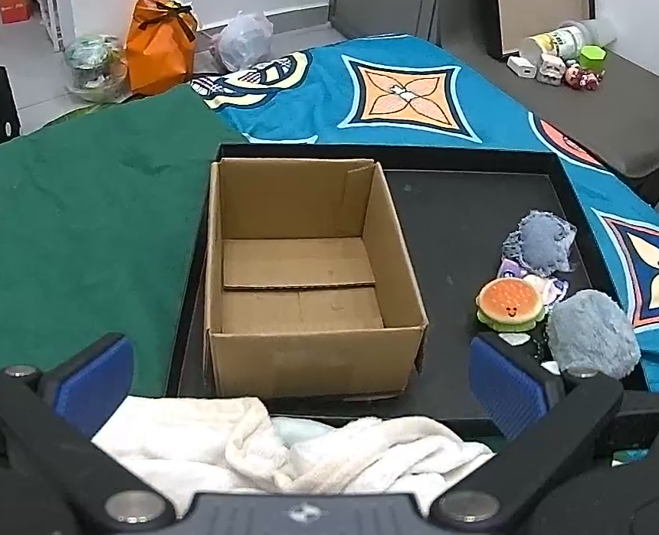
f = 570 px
Input: The spot at pixel column 601, row 105 nearer to the lens than the spot at pixel column 444, row 215?
Output: No.
Input: Need the closer of the spot at pixel column 77, row 196 and the spot at pixel column 614, row 125 to the camera.
Output: The spot at pixel column 77, row 196.
Input: Camera-to-spot at pixel column 401, row 372 range?
Output: Around 16.6 in.
Input: What depth does the camera see the spot at pixel column 548, row 46 at?
Output: Around 36.4 in.
Input: In three-dimensional space, how far apart are the spot at pixel column 77, row 196 and the spot at pixel column 548, row 46?
Output: Around 32.4 in.
Input: Can you tell how far the spot at pixel column 147, row 466 is from the camera?
Output: Around 13.8 in.
Input: How far does the spot at pixel column 147, row 466 sit from the spot at pixel column 614, row 125?
Output: Around 33.2 in.
